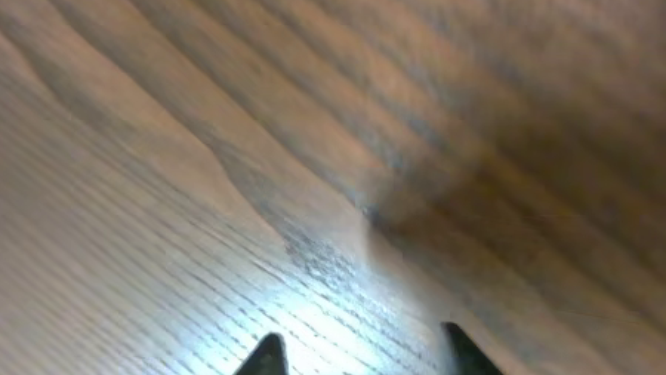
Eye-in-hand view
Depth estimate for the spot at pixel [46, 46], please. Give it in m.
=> approximately 0.145 meters
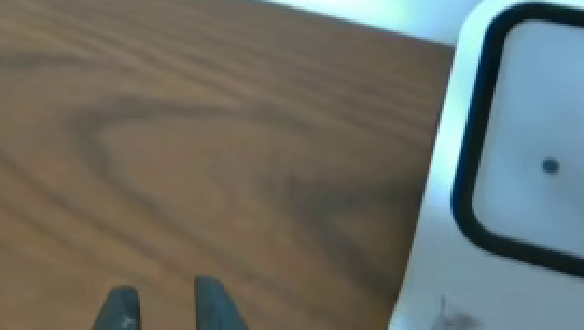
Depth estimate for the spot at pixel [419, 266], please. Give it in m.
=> approximately 0.235 meters
